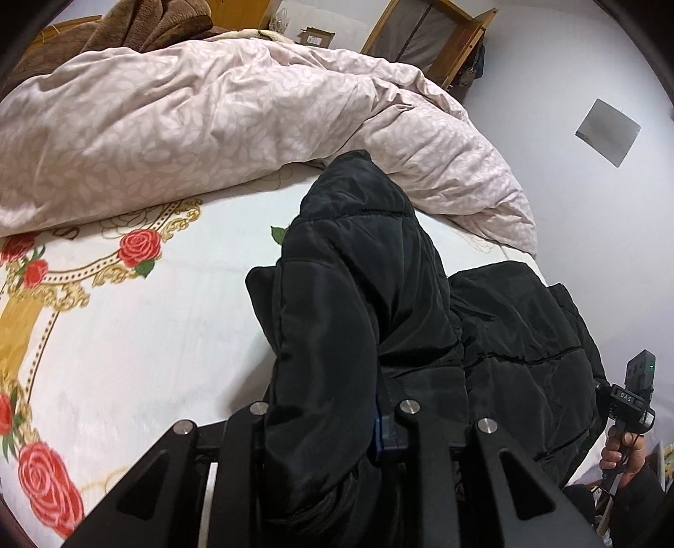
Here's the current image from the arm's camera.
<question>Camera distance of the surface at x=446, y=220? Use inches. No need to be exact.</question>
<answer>25 inches</answer>
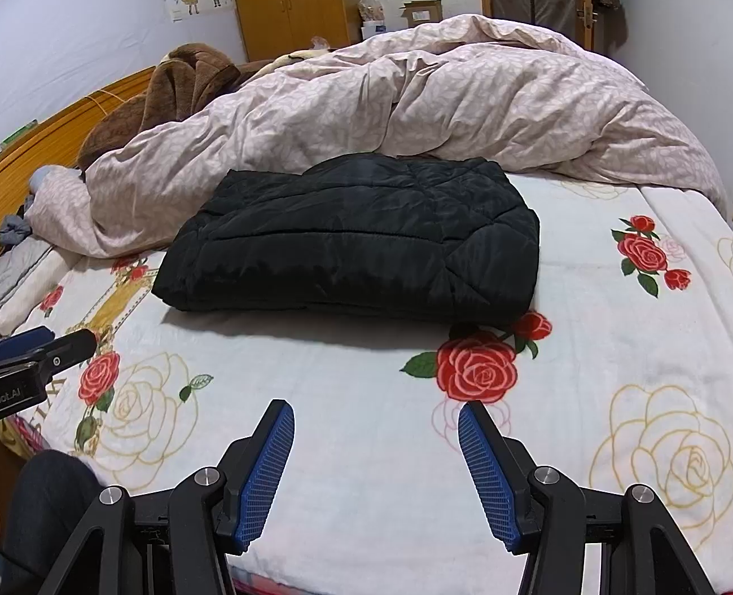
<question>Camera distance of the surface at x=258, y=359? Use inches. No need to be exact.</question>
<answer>15 inches</answer>
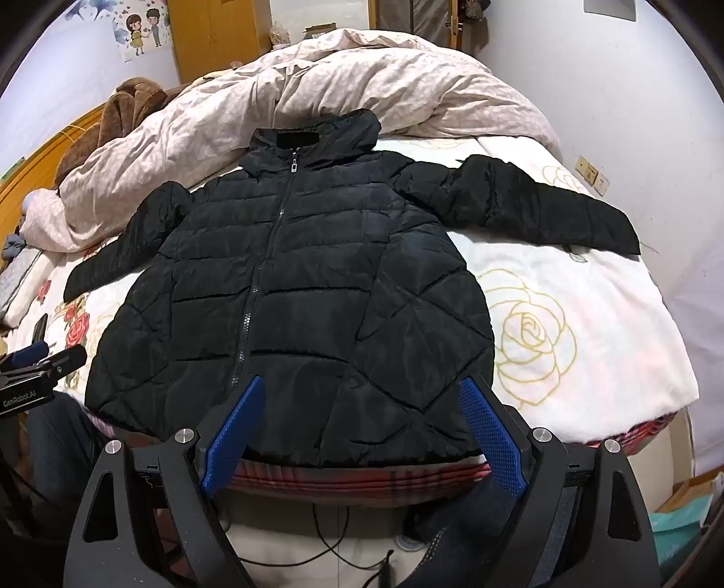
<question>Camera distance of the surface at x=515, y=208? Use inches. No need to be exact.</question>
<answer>14 inches</answer>
